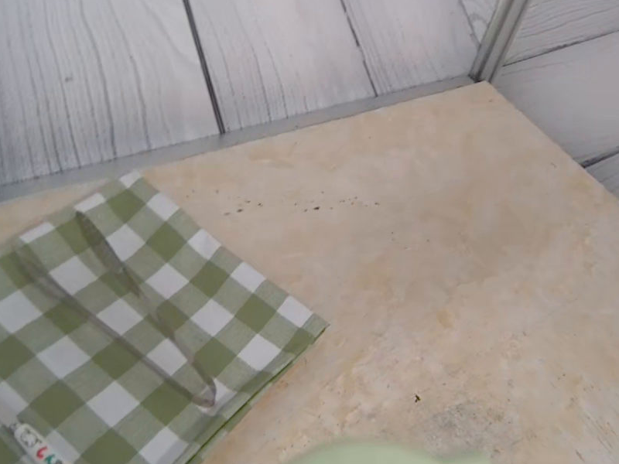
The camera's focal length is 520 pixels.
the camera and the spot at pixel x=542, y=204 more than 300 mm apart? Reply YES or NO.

YES

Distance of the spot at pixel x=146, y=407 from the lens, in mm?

354 mm

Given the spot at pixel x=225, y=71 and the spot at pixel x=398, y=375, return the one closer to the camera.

The spot at pixel x=398, y=375

